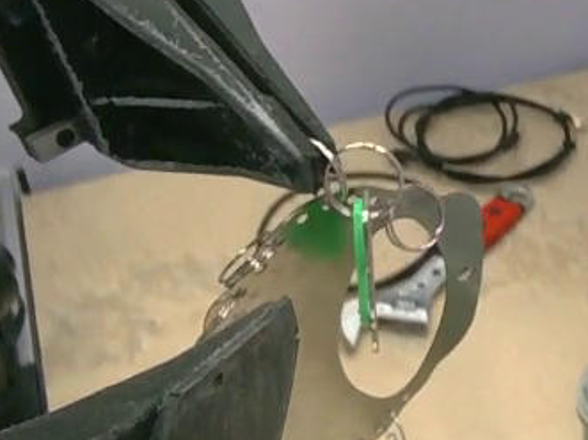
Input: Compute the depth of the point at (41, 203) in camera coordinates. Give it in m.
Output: Maybe 0.804m.
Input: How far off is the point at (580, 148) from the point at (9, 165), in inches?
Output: Approximately 22.7in.
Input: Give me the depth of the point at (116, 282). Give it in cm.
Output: Its depth is about 70.4cm.
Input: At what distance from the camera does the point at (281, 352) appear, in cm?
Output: 13.7cm, roughly.
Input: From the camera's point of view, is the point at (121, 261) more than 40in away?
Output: No.
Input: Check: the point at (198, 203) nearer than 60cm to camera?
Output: No.
